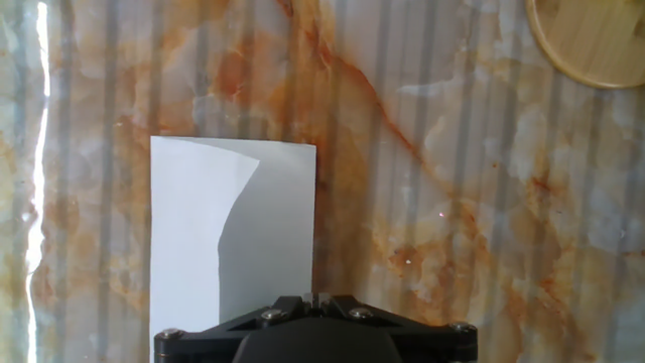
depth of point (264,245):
42 centimetres
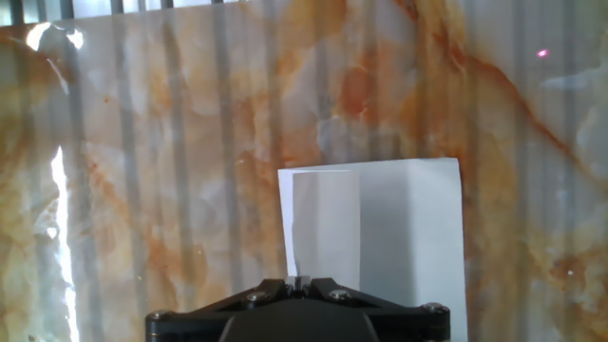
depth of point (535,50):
35 centimetres
